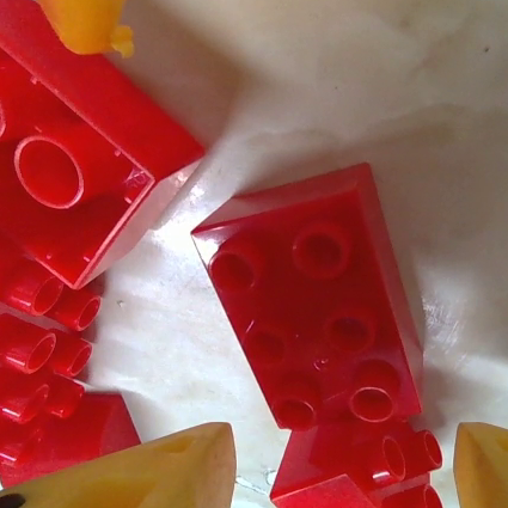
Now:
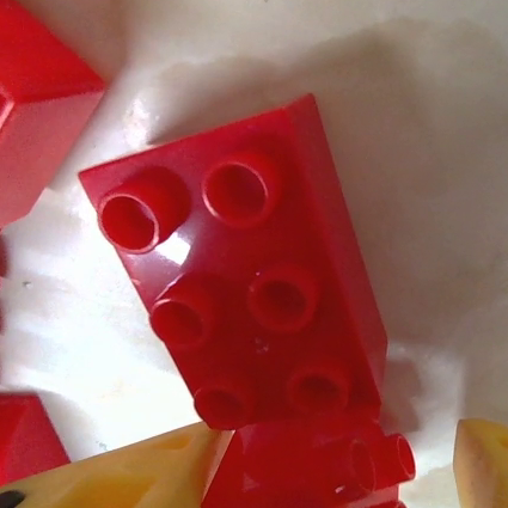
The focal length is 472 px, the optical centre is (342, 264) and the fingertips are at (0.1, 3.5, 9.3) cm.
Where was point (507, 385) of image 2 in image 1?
out of view
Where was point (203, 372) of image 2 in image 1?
[282, 385]
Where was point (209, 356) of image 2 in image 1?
[288, 373]
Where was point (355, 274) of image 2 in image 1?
[401, 304]
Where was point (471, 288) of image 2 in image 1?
[495, 313]
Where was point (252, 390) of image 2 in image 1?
[317, 397]
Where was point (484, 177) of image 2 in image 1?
[507, 226]
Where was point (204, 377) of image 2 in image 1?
[282, 389]
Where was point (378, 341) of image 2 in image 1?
[416, 356]
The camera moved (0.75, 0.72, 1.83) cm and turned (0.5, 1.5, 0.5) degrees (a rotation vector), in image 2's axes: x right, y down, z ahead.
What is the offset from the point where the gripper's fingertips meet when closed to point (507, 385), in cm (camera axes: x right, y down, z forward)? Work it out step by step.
In image 1: out of view, so can't triangulate
Depth ≈ 9.2 cm
Right of the camera = (x − centre x) × depth / focal length = (507 − 342) × 9.2 / 472 = 3.2 cm
Down from the camera = (y − centre y) × depth / focal length = (385 − 264) × 9.2 / 472 = 2.4 cm
From the fingertips = (right, down, depth) − fingertips = (3.2, 2.4, 9.2) − (0.1, 3.5, 9.3) = (3.1, -1.1, -0.1) cm
If I closed now, would that point be between the fingertips? maybe
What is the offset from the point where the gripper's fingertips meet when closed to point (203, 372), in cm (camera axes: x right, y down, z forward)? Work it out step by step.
In image 1: (282, 385)
Lens distortion: small
Without the rotation = (282, 385) rotated by (-0.5, -1.5, -0.5) degrees = (270, 390)
Parallax in x = 270 − 203 = 67 px
Pixels from centre = 270 − 342 = -72 px
Depth = (focal length × move right − pixels from centre × move ahead) / parallax = (472 × 0.75 − (-72) × 1.83) / 67 = (354 − (-131.76)) / 67 = 485.76 / 67 = 7.3 cm
Right of the camera = (x − centre x) × depth / focal length = (203 − 342) × 7.3 / 472 = -2.1 cm
Down from the camera = (y − centre y) × depth / focal length = (372 − 264) × 7.3 / 472 = 1.7 cm
From the fingertips = (right, down, depth) − fingertips = (-2.1, 1.7, 7.3) − (0.1, 3.5, 9.3) = (-2.2, -1.8, -2.0) cm
If I closed now, would that point be between the fingertips? no
